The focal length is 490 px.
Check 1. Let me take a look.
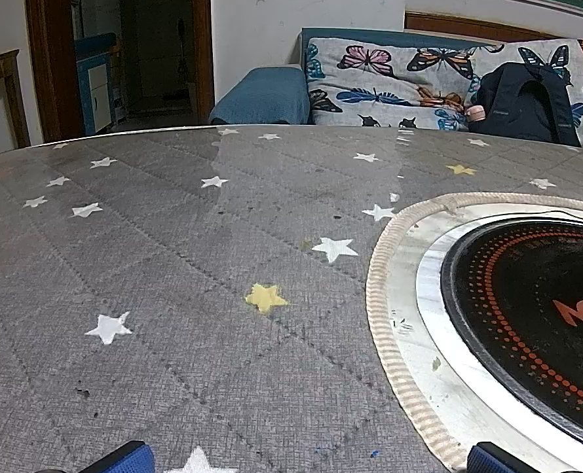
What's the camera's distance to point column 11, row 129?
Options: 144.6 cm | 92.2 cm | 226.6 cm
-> 226.6 cm
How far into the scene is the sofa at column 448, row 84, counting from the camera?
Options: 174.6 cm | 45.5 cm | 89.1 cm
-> 174.6 cm
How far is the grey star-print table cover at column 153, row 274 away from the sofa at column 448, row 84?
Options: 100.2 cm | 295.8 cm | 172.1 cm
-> 172.1 cm
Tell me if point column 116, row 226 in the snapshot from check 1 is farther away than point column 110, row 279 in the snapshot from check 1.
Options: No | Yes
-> Yes
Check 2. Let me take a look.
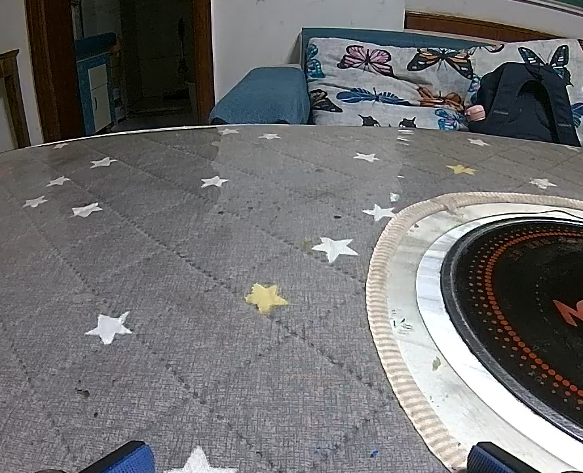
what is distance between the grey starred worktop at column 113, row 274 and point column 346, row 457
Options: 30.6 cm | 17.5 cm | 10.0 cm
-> 17.5 cm
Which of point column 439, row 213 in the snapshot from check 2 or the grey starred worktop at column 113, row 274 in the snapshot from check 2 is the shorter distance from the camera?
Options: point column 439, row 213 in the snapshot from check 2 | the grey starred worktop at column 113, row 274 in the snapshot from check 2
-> the grey starred worktop at column 113, row 274 in the snapshot from check 2
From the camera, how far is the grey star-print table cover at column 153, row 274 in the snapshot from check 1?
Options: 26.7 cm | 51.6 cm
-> 26.7 cm
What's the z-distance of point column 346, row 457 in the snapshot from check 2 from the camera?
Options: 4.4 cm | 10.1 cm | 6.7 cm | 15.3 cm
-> 15.3 cm
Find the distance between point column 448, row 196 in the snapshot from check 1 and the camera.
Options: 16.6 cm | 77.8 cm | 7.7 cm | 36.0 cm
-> 36.0 cm
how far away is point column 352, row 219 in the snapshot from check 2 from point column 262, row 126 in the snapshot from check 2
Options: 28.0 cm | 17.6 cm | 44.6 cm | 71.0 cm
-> 28.0 cm
